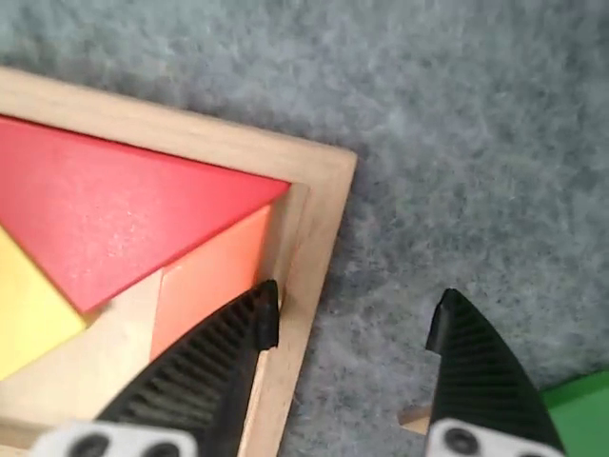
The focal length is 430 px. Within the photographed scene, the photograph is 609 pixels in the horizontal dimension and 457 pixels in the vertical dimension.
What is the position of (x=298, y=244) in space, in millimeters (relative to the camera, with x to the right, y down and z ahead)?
(0, 5, 117)

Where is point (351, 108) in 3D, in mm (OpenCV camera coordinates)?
(14, -31, 115)

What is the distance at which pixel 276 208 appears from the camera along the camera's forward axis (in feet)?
0.380

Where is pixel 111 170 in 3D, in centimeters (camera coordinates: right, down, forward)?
(-4.7, -1.3, 10.9)

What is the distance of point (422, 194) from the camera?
121mm

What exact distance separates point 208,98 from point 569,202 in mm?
103

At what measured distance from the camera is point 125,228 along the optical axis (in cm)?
11.3

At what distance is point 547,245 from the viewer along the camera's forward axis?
0.409 ft

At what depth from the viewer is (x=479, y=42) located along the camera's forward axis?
109mm

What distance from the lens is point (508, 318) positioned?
13.2 cm

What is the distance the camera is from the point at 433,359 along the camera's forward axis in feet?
0.450

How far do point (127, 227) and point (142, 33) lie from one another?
0.049 metres

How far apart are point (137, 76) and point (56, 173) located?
0.032 m

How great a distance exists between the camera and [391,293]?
5.14 inches

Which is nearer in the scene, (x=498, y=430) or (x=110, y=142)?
(x=498, y=430)

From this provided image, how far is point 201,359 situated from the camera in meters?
0.093

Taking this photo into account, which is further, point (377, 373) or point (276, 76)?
point (377, 373)

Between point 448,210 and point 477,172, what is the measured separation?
0.013m

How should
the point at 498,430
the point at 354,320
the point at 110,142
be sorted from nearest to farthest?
the point at 498,430 < the point at 110,142 < the point at 354,320

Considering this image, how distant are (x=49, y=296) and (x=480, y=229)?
12.1 cm

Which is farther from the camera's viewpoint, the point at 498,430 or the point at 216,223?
the point at 216,223

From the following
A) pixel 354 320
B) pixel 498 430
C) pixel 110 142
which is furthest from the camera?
pixel 354 320

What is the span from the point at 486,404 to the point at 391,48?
84mm
